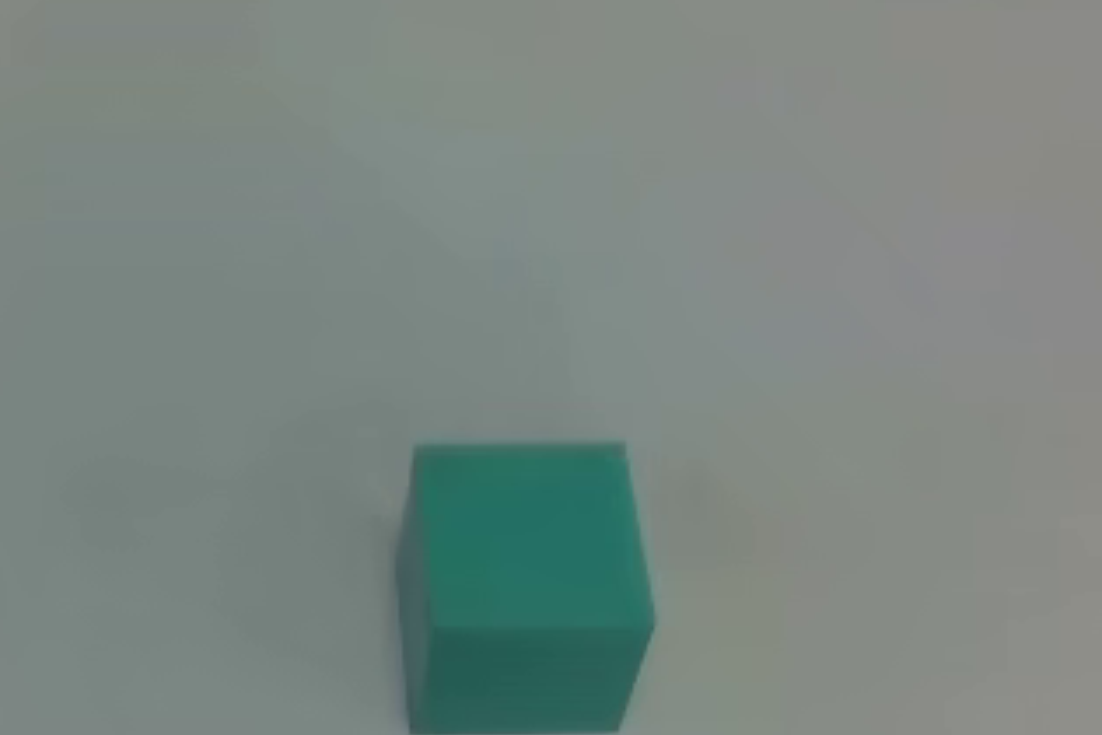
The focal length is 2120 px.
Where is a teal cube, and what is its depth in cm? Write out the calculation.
Position in the image: (523, 579)
Opposite edges: (524, 446), (524, 733)
Size in the image = 733 − 446 = 287 px
Actual size ≈ 5.3 cm
Distance = focal length × actual size ÷ size in the image = 2120 × 5.3 ÷ 287 = 39.1 cm
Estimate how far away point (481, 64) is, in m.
0.505
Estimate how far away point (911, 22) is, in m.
0.520
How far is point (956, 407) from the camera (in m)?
0.448
